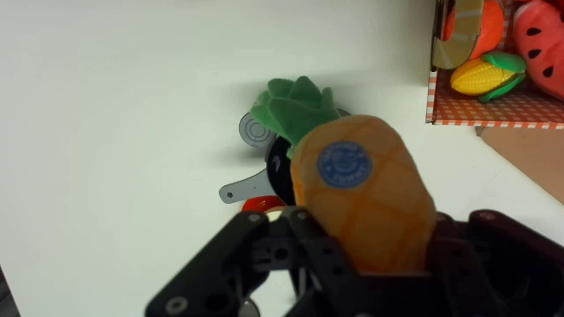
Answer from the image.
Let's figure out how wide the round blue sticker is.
2.2 cm
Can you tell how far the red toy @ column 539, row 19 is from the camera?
30.5 cm
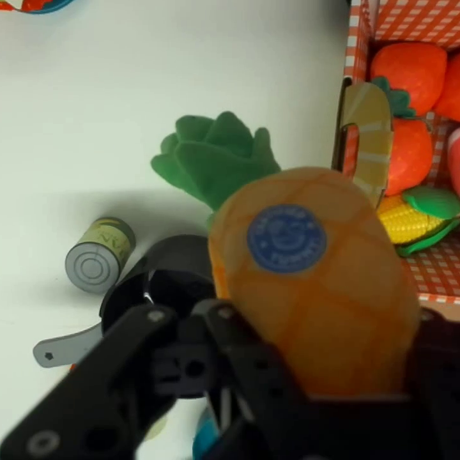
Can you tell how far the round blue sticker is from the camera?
12.9 cm
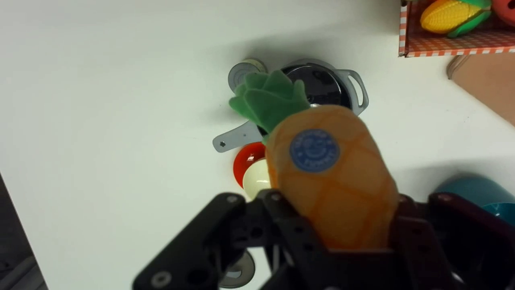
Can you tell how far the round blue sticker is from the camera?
13.0 cm
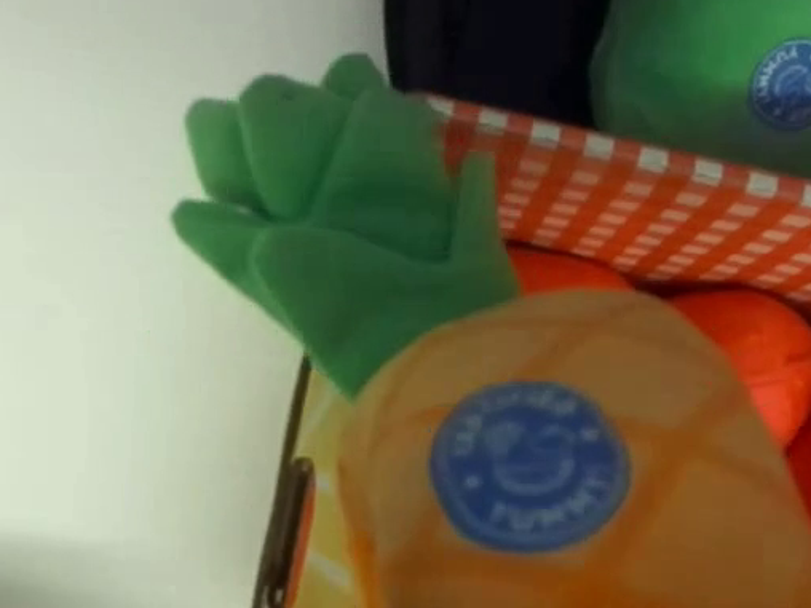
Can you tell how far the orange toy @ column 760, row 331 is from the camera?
27.9 cm
